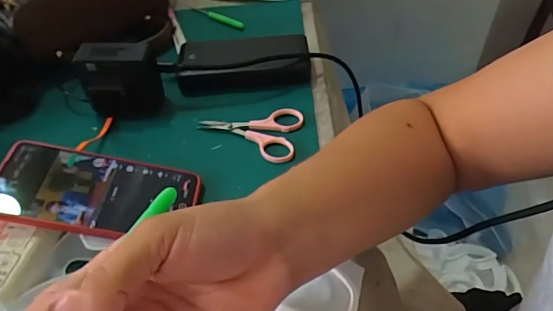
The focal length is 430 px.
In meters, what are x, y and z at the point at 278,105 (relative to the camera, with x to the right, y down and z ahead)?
(0.002, -0.056, 0.480)

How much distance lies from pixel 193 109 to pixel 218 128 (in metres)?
0.049

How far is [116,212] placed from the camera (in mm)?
370

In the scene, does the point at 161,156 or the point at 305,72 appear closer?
the point at 161,156

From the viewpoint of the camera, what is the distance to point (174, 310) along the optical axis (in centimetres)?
21.9

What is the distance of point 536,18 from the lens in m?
1.453

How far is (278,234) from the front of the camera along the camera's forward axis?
0.721 feet

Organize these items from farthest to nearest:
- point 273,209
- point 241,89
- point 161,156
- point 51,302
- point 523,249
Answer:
point 523,249
point 241,89
point 161,156
point 273,209
point 51,302

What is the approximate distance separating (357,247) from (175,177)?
195 mm

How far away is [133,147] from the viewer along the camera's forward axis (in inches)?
17.61

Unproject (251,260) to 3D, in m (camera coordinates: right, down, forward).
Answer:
(-0.012, 0.051, 0.210)

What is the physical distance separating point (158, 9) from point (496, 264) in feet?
2.739

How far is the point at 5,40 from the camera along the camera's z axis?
46.6cm

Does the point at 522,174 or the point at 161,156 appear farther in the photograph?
the point at 161,156

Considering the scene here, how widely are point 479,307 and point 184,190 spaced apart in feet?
1.172

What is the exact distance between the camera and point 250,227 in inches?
8.27

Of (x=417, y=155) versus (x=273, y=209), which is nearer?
(x=273, y=209)

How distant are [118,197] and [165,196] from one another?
18.2 centimetres

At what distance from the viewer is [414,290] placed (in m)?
0.442

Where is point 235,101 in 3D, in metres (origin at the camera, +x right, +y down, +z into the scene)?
(-0.047, -0.061, 0.493)

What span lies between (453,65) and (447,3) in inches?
10.43

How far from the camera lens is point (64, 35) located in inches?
20.59

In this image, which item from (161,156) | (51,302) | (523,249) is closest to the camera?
(51,302)
